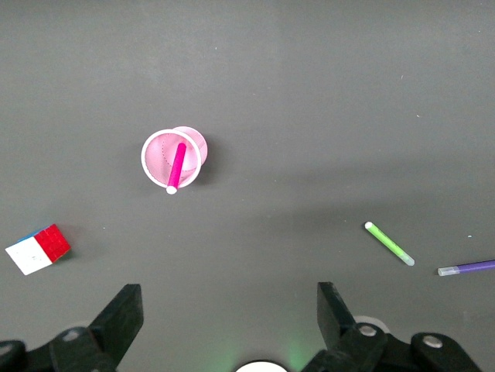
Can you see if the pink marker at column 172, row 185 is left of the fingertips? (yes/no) Yes.
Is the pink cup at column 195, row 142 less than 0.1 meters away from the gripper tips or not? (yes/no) No.
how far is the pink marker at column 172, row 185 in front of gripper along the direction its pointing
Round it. Close to 28 centimeters.
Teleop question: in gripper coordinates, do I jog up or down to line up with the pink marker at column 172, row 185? The gripper should go up.
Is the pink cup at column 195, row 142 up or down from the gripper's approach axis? It's up in the gripper's frame.
